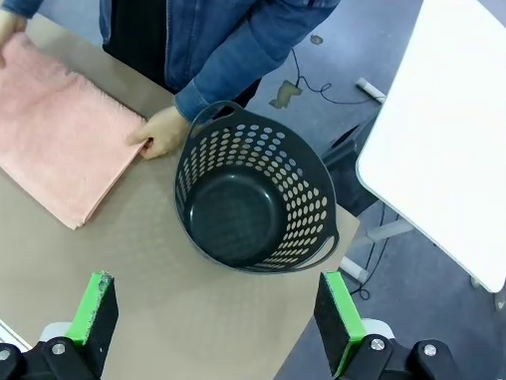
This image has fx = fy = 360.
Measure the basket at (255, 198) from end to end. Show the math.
True size ≈ 26.2 cm
Edges: (180, 162), (338, 232)
Size in the image = √((338 - 180)² + (232 - 162)²) = 173 px
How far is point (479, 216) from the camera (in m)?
0.795
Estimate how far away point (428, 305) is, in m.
1.597
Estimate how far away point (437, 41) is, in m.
0.963
